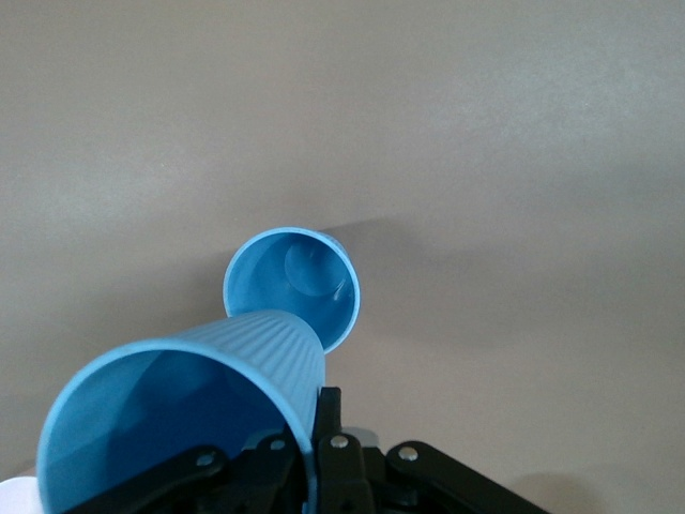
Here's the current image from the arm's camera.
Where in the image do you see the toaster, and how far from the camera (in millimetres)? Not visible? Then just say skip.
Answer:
skip
Where in the image can you see the held cup? Not visible? Then just say skip.
Answer:
x=182, y=418
